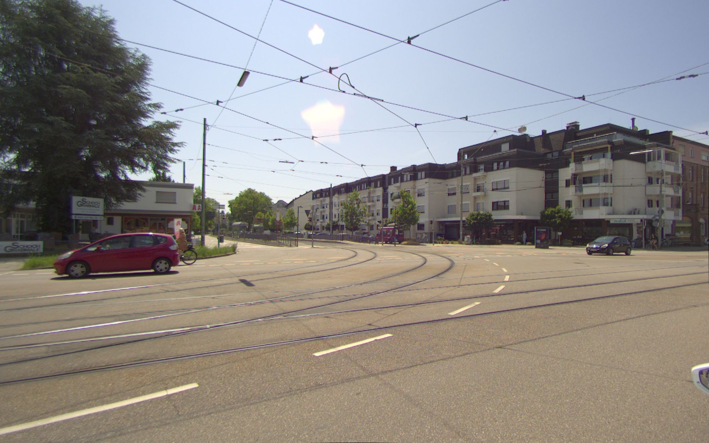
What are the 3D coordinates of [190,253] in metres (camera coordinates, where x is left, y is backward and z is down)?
(6.43, -14.05, 1.07)

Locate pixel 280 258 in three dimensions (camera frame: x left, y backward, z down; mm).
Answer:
(4102, -19532, 1775)

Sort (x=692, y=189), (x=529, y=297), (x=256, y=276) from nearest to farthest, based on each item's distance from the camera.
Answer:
(x=529, y=297)
(x=256, y=276)
(x=692, y=189)

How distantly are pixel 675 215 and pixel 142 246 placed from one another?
5913 cm

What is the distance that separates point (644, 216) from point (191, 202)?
57066 millimetres

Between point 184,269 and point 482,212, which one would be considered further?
point 482,212

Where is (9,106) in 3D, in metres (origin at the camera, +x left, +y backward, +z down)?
(21.61, -22.63, -7.07)

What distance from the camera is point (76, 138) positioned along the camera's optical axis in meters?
23.5

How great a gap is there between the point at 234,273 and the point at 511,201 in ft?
147

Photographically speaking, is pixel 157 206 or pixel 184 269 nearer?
pixel 184 269

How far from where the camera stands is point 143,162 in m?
31.2

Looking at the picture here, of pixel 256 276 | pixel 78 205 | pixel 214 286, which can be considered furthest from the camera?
pixel 78 205

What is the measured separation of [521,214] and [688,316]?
43.7 meters

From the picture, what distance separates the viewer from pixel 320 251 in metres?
25.5

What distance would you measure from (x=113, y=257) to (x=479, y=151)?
54.8m

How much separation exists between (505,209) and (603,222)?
11523 mm

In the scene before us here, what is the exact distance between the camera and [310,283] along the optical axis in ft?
34.5

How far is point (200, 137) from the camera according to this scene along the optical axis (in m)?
33.8

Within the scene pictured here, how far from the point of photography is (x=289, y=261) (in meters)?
17.4

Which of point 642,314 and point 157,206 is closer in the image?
point 642,314

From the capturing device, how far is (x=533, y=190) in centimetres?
5113

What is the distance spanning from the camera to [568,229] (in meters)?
48.6

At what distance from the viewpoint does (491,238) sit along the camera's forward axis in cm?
4752
